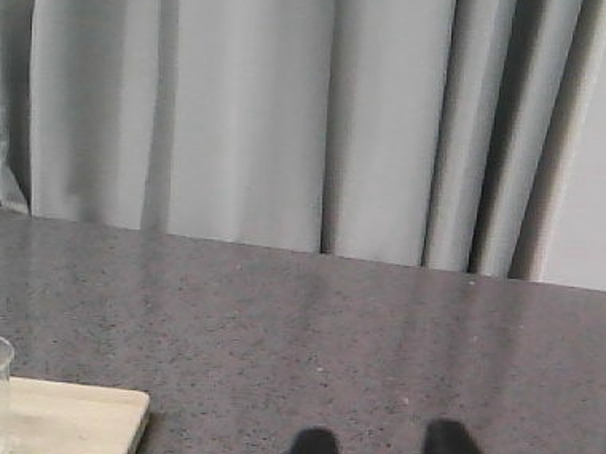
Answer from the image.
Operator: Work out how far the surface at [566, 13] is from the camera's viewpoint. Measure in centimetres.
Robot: Close to 74.6 cm.
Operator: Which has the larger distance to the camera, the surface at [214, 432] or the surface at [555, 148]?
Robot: The surface at [555, 148] is more distant.
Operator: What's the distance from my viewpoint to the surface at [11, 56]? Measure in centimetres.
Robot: 77.3 cm or so.
